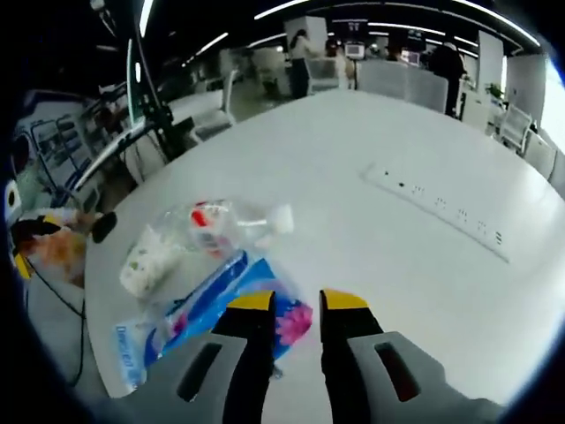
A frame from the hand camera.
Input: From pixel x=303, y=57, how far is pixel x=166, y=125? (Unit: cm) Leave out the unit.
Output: 300.4
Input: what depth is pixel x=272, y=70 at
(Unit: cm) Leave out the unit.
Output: 326.4
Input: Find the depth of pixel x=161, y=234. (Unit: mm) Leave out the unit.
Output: 180
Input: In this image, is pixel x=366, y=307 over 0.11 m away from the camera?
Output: no
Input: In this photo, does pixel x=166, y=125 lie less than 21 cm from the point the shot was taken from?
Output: no
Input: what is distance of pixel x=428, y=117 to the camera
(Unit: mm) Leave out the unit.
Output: 454
